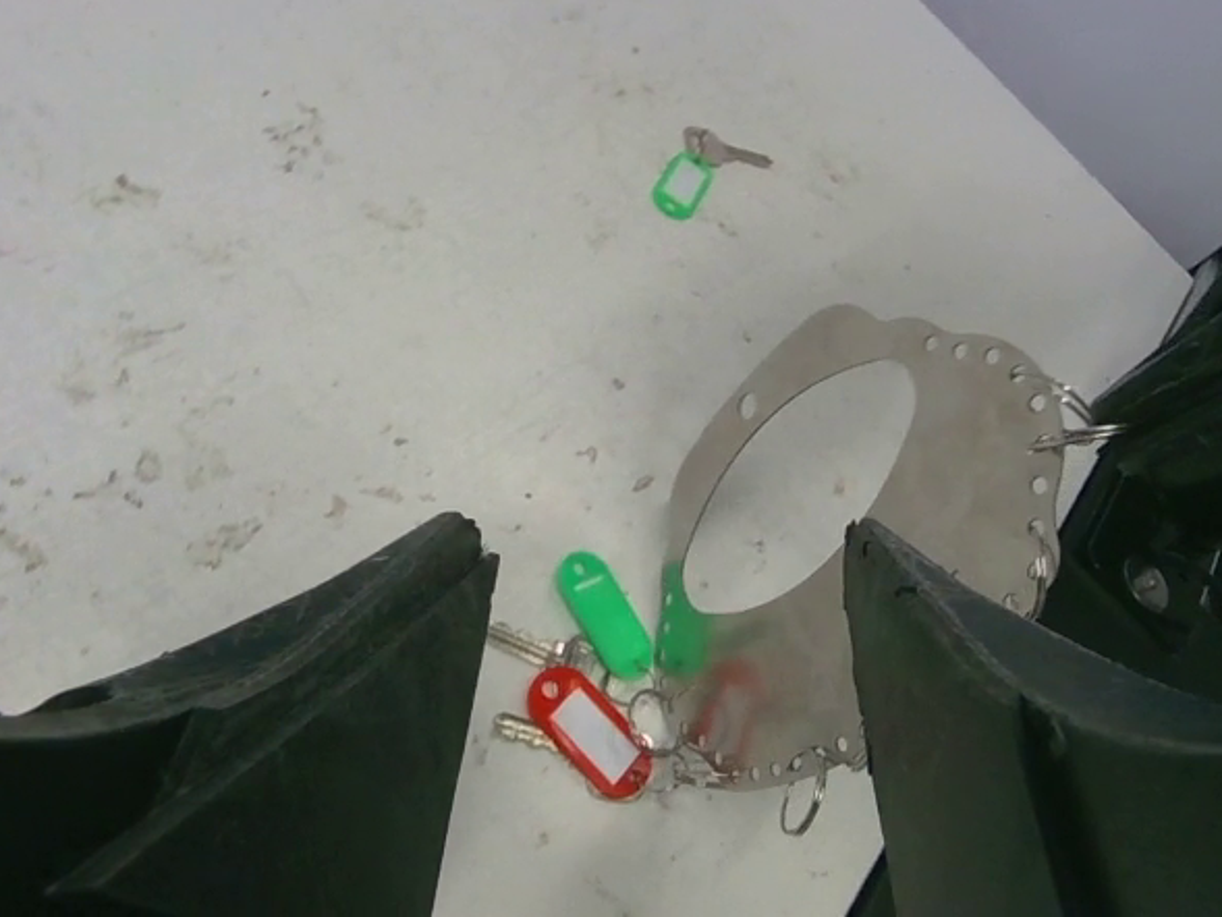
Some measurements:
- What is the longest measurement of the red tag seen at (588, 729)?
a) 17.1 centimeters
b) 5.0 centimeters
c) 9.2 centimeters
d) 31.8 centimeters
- b
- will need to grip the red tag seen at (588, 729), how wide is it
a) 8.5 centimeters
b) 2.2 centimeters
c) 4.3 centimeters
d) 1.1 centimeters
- b
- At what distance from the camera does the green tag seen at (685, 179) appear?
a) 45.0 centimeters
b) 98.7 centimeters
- a
